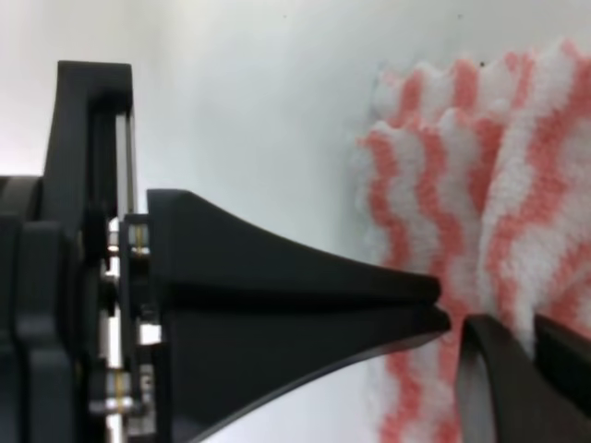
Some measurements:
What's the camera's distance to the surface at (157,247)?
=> 0.110 m
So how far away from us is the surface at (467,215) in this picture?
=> 0.141 m
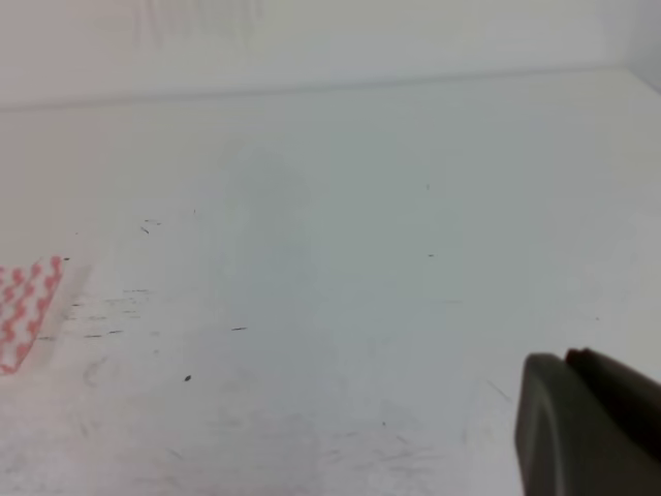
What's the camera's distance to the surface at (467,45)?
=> 0.728 m
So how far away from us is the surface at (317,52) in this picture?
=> 0.726 m
